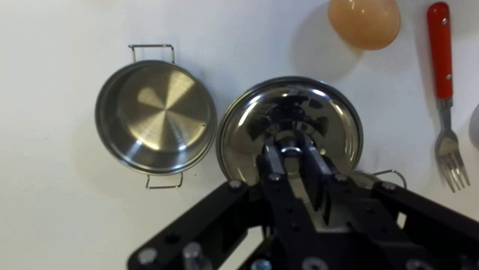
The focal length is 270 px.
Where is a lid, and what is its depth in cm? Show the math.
Pixel: (239, 142)
Opposite edges: (218, 137), (359, 119)
Size in pixels = sqrt((359 - 218)**2 + (137 - 119)**2) = 142 px
Actual size ~ 9.2 cm
Depth = focal length * actual size / size in pixels = 270 * 9.2 / 142 = 17.5 cm
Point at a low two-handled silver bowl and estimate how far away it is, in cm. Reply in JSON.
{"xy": [157, 116], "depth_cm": 25.1}
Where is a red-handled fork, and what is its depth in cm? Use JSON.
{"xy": [441, 56], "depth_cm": 24.0}
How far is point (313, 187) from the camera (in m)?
0.140
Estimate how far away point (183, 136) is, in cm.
25.8
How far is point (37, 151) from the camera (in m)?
0.272
